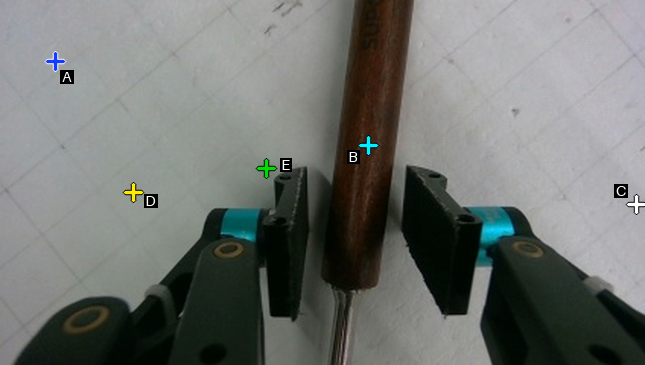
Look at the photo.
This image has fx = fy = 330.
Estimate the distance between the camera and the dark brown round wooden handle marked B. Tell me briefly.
Close to 0.089 metres.
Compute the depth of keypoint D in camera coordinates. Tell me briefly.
Its depth is about 0.110 metres.
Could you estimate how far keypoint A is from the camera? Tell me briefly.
Roughly 0.110 metres from the viewpoint.
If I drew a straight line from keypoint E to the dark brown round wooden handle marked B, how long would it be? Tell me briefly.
~0.038 metres
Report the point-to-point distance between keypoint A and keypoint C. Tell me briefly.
My estimate is 0.200 metres.
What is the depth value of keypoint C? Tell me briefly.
The camera is 0.109 metres from keypoint C.
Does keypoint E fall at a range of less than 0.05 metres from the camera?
no
